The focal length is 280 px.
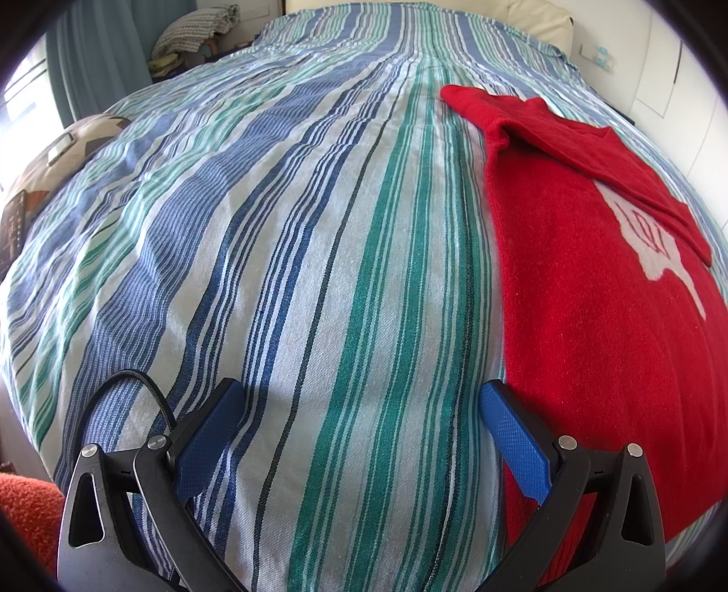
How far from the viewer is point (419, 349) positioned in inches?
3.81

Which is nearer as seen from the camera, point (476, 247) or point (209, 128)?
point (476, 247)

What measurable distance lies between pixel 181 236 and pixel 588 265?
219mm

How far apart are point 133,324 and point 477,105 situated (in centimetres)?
29.7

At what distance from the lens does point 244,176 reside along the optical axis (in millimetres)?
152

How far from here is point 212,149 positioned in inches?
7.40

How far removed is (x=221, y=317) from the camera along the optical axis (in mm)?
104

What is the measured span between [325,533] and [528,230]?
161 mm

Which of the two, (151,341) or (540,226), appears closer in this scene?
(151,341)

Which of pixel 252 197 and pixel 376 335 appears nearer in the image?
pixel 376 335

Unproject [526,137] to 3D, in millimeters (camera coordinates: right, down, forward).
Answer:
(128, -127, 161)

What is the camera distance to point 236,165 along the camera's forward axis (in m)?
0.161

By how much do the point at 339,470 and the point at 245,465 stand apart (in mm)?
31

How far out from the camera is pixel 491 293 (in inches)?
4.31

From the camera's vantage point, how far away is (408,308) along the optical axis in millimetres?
105

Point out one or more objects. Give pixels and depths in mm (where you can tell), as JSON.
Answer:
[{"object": "patterned cushion", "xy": [54, 150]}, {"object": "folded blanket", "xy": [195, 27]}, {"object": "red knitted sweater", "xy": [592, 291], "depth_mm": 103}, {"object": "striped bedspread", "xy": [318, 228], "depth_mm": 127}]

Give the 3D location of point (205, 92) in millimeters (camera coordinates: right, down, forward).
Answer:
(-256, -348, 317)

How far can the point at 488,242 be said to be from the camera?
4.90 inches
